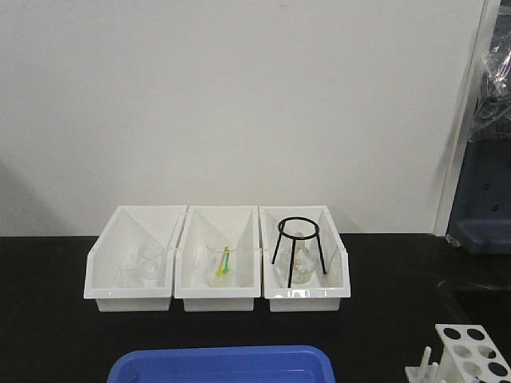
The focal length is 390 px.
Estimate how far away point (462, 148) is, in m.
0.883
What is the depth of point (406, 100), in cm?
86.6
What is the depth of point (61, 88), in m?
0.837
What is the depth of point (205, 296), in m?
0.701
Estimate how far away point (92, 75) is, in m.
0.831
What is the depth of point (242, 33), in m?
0.795
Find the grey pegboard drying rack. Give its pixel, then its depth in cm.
(480, 220), 93.9 cm
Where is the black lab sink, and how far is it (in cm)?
(445, 292), 79.2 cm
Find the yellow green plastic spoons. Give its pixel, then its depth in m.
(224, 268), 0.821 m
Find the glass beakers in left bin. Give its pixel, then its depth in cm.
(145, 266), 84.5 cm
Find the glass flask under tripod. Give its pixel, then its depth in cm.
(297, 268), 81.3 cm
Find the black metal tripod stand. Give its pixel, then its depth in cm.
(282, 224), 88.6 cm
